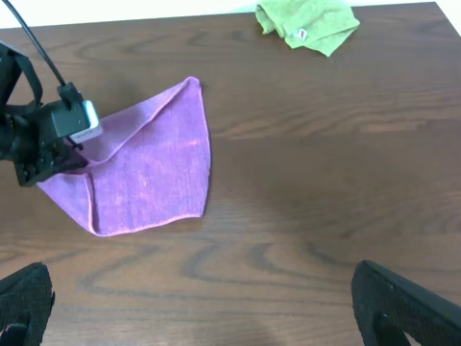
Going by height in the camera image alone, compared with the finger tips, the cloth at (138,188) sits higher.
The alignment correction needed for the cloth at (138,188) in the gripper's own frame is 9.3 centimeters left and 15.5 centimeters down.
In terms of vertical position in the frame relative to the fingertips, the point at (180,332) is further down.
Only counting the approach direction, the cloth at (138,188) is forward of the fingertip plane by 35.8 centimeters.
